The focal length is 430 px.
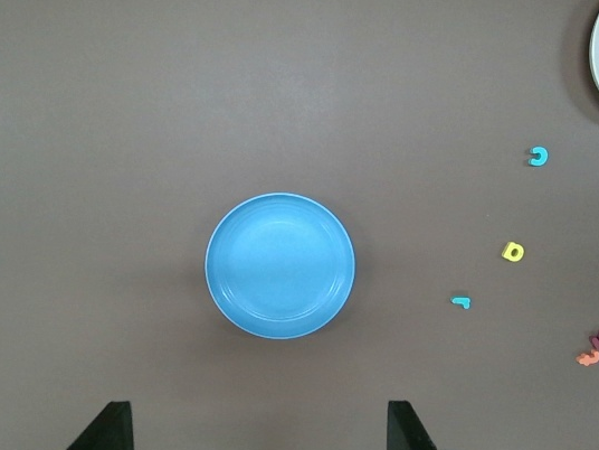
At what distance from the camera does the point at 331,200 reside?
1.924 feet

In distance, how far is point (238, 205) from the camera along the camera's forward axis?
55.5 cm

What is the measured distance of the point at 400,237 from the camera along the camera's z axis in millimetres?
598

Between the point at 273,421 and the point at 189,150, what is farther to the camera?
the point at 273,421

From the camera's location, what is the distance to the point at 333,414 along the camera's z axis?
62.6 cm

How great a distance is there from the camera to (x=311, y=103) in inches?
22.37

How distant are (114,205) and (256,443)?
0.399 m

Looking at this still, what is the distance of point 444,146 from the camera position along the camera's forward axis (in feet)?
1.920

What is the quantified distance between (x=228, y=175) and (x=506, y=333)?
45.4 cm

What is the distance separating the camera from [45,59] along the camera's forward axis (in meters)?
0.544

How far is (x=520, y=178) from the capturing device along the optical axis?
0.597m

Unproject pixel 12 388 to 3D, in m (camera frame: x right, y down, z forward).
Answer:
(-0.411, 0.235, 0.594)

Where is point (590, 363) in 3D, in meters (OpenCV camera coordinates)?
(0.428, 0.203, 0.632)

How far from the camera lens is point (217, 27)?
550 mm

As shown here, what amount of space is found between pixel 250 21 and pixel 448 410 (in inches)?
23.86

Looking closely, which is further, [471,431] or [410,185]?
[471,431]

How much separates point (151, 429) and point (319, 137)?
0.482m

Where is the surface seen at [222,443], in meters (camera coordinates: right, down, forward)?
(-0.114, 0.325, 0.622)

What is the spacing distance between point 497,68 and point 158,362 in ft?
1.993

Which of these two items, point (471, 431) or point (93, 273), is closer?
point (93, 273)

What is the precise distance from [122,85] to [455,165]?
17.60 inches
